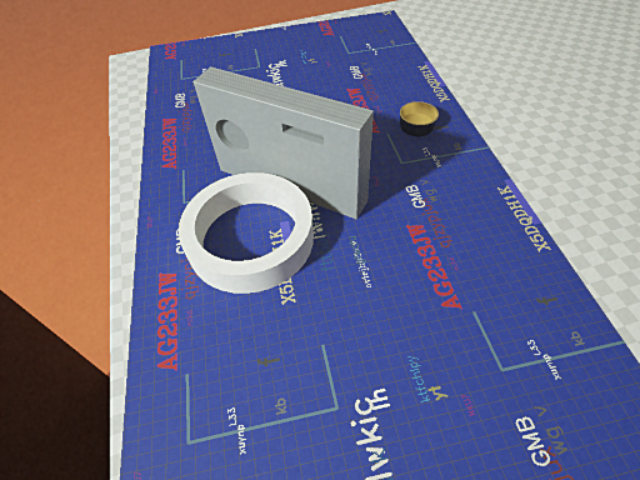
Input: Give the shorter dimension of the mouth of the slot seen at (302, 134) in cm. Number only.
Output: 0.8
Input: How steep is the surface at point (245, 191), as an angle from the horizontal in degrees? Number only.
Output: 90
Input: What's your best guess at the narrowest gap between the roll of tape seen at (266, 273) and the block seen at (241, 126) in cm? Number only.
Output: 0.4
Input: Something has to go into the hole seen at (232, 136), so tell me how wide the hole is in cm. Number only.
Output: 3.2
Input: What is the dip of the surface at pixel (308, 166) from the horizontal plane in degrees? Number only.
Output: 90
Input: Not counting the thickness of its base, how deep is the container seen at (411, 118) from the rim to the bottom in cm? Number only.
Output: 1.1
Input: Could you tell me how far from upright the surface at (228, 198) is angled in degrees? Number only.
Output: 0
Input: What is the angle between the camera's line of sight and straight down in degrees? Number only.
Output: 37
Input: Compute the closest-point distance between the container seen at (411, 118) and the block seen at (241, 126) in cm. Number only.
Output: 9.3
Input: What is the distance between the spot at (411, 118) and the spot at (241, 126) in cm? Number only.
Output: 17.5
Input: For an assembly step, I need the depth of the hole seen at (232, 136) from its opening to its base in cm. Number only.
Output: 0.6
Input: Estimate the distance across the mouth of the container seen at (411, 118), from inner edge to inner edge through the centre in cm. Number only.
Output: 3.3
